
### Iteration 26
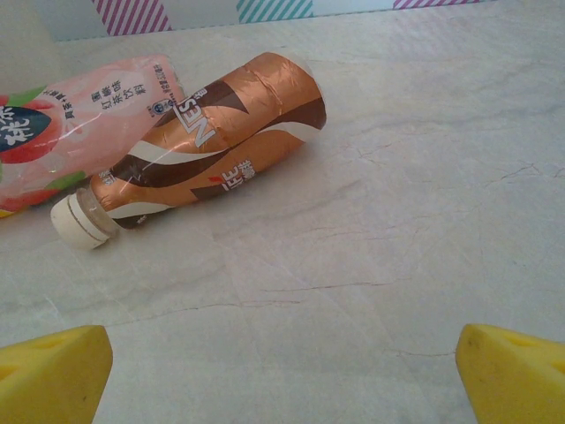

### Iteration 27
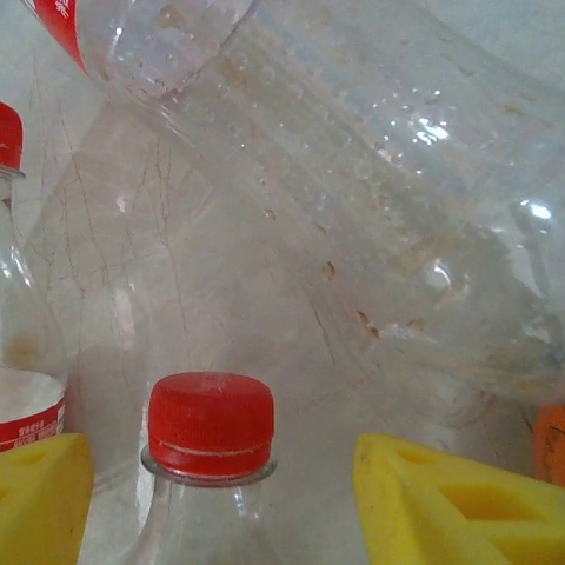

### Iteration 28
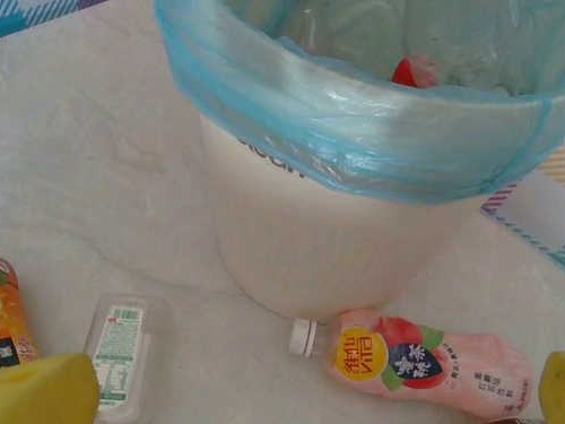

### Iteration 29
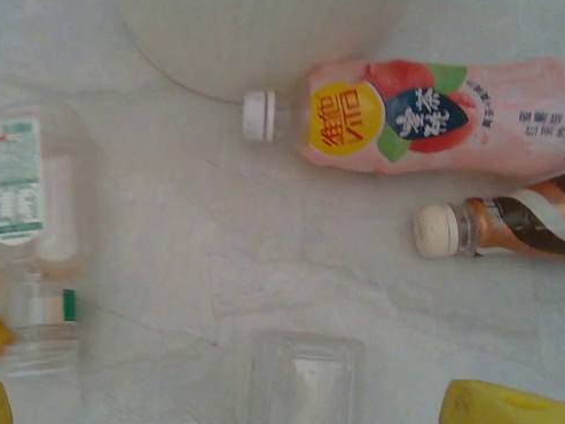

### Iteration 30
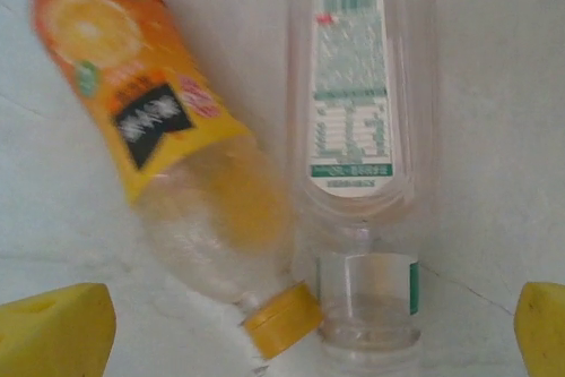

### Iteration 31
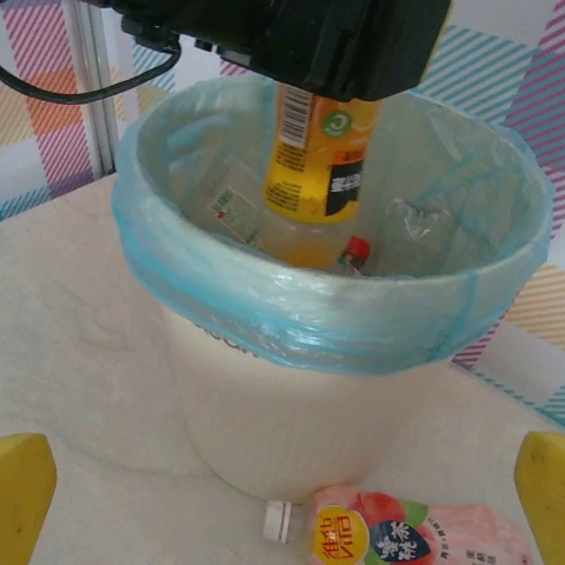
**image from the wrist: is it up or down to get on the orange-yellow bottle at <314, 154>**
Direction: up.

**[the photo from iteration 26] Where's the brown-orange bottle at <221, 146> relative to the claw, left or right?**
Left for the brown-orange bottle at <221, 146>.

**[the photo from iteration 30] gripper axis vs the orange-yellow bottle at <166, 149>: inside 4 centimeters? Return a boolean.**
False

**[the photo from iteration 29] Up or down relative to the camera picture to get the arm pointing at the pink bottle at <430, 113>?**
It's up.

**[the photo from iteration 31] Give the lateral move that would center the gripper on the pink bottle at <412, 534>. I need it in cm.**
Maybe 10 centimeters right.

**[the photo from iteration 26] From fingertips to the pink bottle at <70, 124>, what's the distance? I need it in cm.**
Close to 19 centimeters.

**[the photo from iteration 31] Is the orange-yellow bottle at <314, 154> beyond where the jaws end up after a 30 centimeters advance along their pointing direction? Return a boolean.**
False

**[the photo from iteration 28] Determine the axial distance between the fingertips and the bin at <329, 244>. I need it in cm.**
Around 19 centimeters to go.

